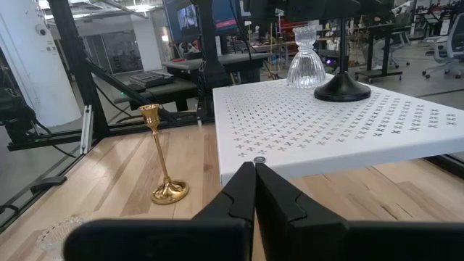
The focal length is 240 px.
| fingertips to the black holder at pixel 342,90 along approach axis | 20.1 cm. |
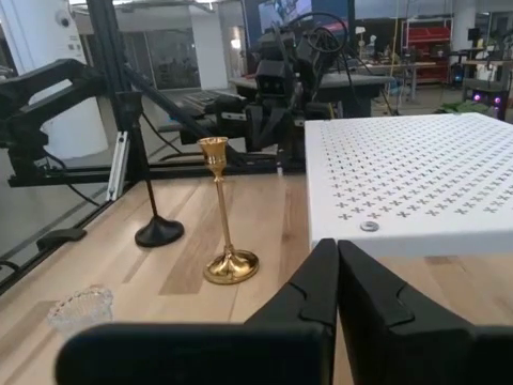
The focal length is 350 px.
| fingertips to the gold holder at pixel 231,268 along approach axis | 26.4 cm. |
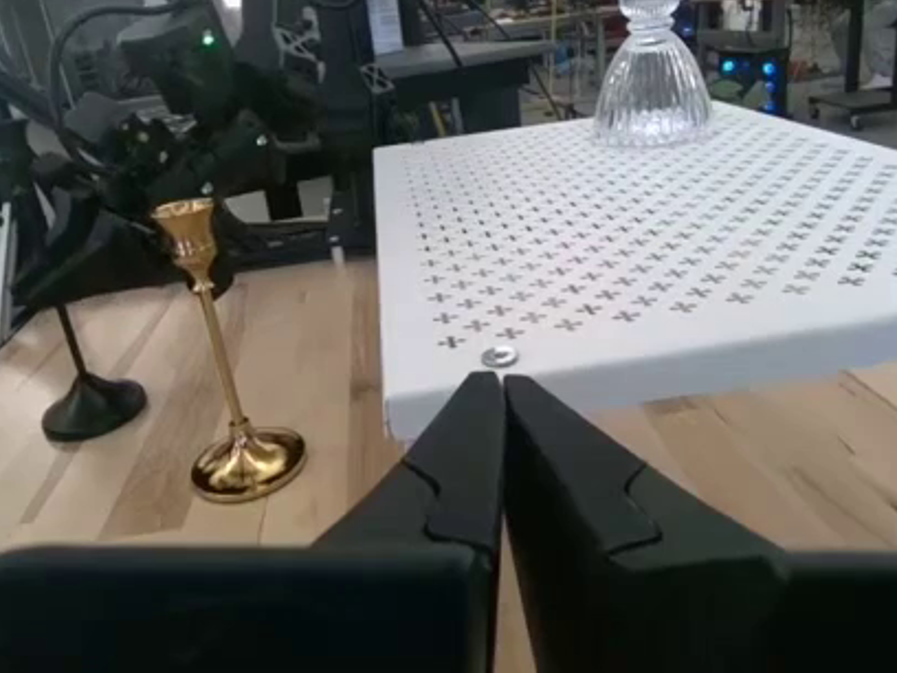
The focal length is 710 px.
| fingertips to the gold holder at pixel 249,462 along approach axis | 25.4 cm. |
